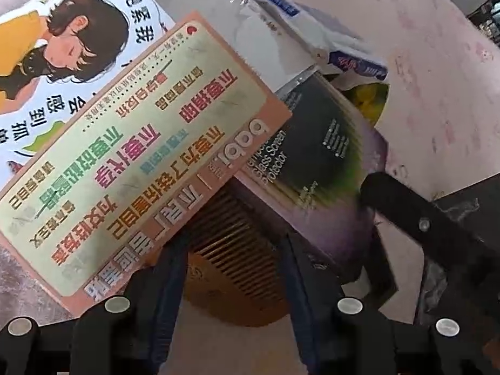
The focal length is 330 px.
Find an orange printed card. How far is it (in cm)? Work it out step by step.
Position in the image: (127, 194)
Edge pixels: (81, 110), (188, 218)
Apparent span = √((188 − 81)² + (218 − 110)²) = 152 px
Physical span ≈ 5.0 cm
Depth = focal length × physical span / apparent span = 330 × 5.0 / 152 = 10.9 cm
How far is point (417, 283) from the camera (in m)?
0.272
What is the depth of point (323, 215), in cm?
13.8
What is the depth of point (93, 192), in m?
0.099
